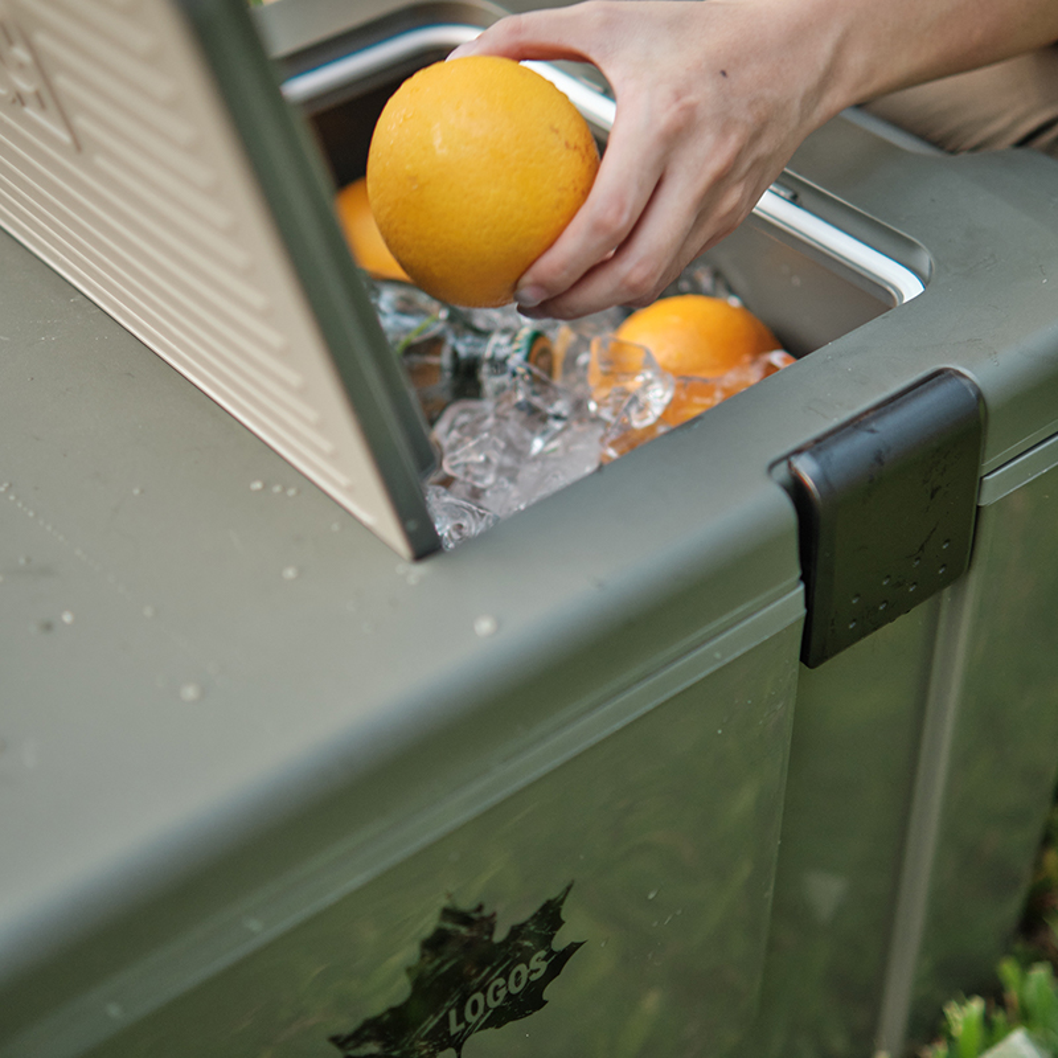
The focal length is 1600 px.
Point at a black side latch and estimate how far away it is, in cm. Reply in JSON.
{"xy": [888, 509], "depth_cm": 51.3}
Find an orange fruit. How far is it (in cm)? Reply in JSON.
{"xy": [476, 175], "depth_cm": 50.3}
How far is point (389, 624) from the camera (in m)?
0.462
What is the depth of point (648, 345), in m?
0.658
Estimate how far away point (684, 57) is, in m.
0.532
